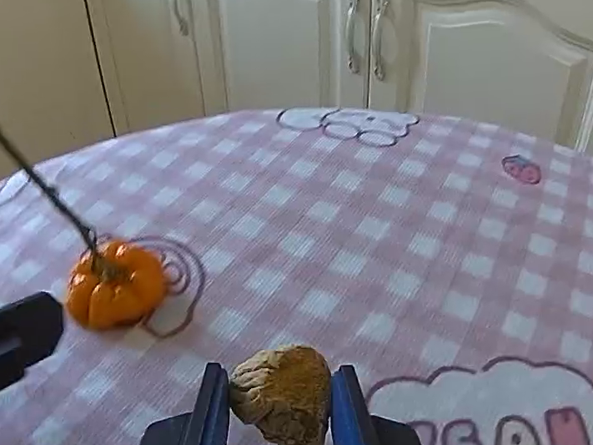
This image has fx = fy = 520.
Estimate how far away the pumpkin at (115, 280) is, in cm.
19.7
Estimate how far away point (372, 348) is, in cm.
17.6
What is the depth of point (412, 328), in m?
0.181
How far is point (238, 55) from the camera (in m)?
0.942
